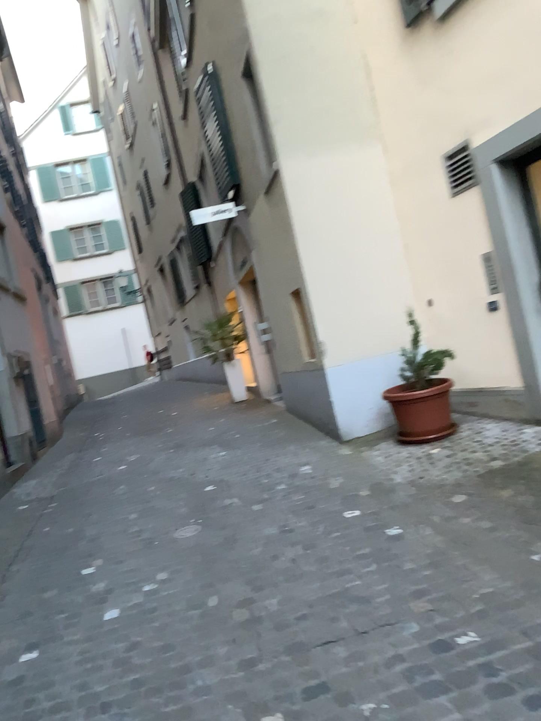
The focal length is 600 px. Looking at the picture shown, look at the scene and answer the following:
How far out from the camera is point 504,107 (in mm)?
4348

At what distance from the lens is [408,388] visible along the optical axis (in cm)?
496

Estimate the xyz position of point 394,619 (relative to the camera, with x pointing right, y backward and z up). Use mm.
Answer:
(519, -2482, -1106)

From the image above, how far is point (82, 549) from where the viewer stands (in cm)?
409

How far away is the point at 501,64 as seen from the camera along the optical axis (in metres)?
4.34

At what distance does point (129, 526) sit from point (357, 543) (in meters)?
1.86

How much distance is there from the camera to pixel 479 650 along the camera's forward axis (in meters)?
2.19

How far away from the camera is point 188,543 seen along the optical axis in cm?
380

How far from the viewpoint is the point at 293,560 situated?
3.24 m

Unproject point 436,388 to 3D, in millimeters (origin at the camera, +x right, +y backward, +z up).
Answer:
(1366, -4887, -294)

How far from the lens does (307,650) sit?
2398 mm

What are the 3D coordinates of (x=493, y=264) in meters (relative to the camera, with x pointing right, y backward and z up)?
(1.76, -4.72, 0.69)

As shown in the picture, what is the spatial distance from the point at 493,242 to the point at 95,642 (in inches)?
150

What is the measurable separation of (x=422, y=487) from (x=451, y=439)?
94 centimetres

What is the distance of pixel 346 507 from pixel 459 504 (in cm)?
72

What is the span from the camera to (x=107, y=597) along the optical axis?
325 cm

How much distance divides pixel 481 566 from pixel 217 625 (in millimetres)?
1250
